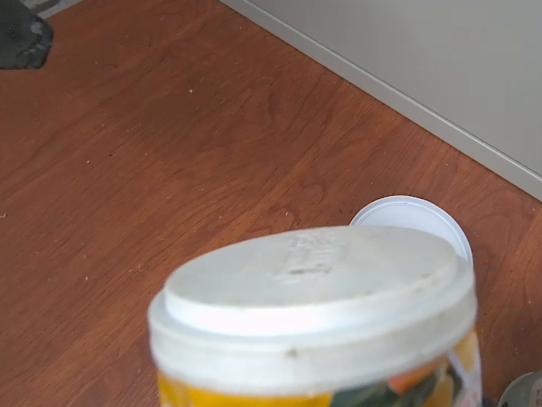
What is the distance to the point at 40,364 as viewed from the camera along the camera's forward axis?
0.880ft

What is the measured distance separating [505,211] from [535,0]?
0.480ft

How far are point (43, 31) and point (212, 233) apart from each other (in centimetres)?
17.3

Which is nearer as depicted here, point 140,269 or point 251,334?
point 251,334

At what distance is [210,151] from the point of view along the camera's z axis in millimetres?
341

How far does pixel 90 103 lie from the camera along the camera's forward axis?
38.8cm

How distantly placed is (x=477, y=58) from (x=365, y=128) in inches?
4.43

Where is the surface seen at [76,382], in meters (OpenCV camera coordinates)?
(-0.117, 0.105, 0.259)

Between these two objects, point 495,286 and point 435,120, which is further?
point 435,120

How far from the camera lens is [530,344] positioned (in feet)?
0.726

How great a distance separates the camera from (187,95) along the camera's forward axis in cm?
38.0

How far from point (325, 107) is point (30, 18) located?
0.246 meters

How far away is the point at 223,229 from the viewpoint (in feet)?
0.985

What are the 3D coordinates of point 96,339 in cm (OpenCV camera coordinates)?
(-11.1, 8.4, 27.1)

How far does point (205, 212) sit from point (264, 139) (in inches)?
3.20

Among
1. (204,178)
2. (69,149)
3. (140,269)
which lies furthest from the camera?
(69,149)

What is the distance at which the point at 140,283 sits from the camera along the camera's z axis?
0.941 ft

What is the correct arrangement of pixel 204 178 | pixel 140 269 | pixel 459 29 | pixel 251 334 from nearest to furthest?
pixel 251 334 → pixel 459 29 → pixel 140 269 → pixel 204 178

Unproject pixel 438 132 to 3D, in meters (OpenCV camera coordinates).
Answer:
(0.150, -0.060, 0.314)

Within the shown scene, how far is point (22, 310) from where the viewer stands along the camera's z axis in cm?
28.9

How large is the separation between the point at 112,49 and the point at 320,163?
25.6 centimetres

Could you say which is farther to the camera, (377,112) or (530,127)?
(377,112)

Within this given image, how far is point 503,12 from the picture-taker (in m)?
0.212
